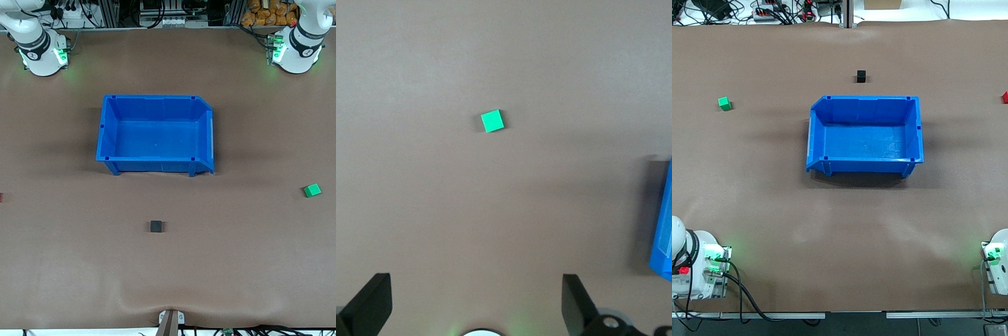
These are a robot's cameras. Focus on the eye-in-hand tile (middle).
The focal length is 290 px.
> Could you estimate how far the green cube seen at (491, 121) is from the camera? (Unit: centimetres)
Maybe 54.6 centimetres.
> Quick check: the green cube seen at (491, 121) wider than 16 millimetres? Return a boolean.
True
